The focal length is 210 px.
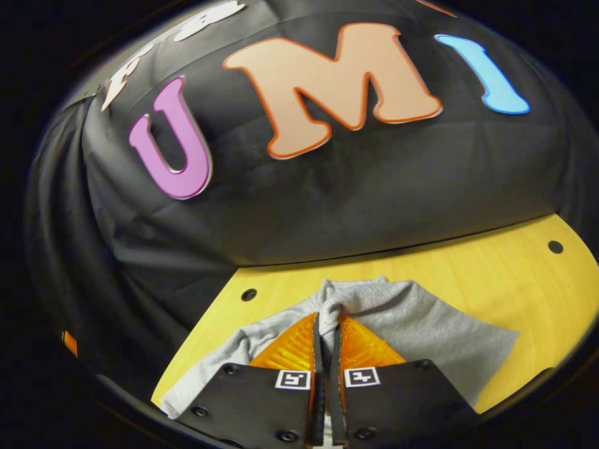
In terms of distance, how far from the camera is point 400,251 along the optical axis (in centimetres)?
46.5

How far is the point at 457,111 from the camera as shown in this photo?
235 millimetres

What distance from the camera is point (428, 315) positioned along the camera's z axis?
0.492 feet

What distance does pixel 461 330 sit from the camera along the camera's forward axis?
12.6 centimetres

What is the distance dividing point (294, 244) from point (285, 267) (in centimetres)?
12.3

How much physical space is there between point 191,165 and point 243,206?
0.169 m

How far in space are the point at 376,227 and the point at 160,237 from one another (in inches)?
23.50

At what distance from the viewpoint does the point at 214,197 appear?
1.485ft

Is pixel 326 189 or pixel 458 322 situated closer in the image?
pixel 458 322

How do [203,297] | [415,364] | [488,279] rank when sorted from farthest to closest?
[203,297], [488,279], [415,364]

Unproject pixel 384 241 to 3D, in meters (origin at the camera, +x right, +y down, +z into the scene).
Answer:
(0.203, 0.045, 0.450)

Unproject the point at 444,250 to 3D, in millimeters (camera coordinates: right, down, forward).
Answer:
(351, 71, 391)

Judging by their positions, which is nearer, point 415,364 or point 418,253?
point 415,364

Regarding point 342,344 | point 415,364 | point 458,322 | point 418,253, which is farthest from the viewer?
point 418,253

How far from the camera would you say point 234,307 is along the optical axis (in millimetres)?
509

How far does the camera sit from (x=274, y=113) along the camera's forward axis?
12.44 inches

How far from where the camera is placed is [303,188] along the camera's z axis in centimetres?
41.2

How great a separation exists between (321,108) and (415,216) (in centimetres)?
32.1

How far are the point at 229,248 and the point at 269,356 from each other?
499 mm

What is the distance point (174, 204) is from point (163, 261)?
23.8 cm

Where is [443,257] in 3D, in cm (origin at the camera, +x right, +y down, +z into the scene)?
(33.5, 8.8, 37.4)

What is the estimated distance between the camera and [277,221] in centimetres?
47.9
